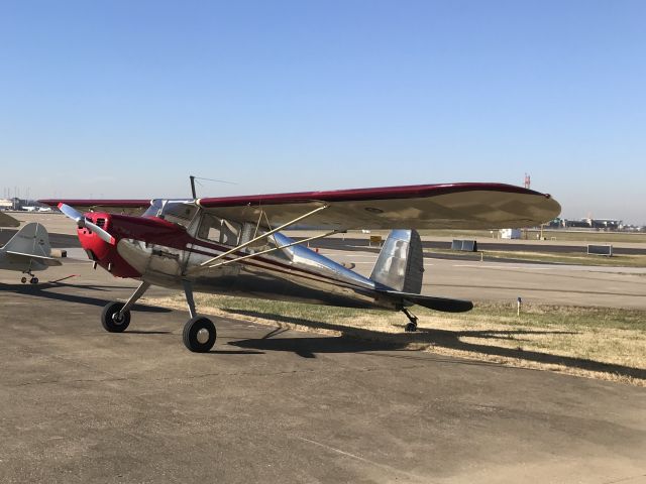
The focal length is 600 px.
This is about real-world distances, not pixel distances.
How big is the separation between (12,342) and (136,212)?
197 inches

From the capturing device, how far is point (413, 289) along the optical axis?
1277 cm

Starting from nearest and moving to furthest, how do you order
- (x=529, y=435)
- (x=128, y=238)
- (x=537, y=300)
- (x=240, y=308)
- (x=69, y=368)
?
1. (x=529, y=435)
2. (x=69, y=368)
3. (x=128, y=238)
4. (x=240, y=308)
5. (x=537, y=300)

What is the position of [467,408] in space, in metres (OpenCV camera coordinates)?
(1.68, 1.93, 6.92)

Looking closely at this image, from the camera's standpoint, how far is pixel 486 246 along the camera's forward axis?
6525 cm

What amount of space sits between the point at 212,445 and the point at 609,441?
3.84 m

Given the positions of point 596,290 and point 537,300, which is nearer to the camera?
point 537,300

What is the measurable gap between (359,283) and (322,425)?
6080mm

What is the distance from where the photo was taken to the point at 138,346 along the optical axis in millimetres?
9836

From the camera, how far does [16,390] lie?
6723 millimetres

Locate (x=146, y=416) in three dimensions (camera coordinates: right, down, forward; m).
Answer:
(-1.76, 1.75, 5.99)

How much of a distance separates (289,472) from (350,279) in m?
7.34

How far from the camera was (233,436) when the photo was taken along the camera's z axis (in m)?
5.56

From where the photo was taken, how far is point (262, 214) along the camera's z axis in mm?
10797

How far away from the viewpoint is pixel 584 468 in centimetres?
507

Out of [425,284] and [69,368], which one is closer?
[69,368]

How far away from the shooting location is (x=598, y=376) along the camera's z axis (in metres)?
8.89

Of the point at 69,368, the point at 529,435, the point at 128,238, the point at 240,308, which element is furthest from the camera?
the point at 240,308

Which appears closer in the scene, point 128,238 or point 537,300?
point 128,238

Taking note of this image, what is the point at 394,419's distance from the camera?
6.33 meters

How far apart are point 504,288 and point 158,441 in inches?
803

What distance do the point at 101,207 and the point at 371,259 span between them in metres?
26.3

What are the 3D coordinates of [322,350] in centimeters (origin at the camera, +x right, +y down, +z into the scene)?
(-1, 186, 1025)
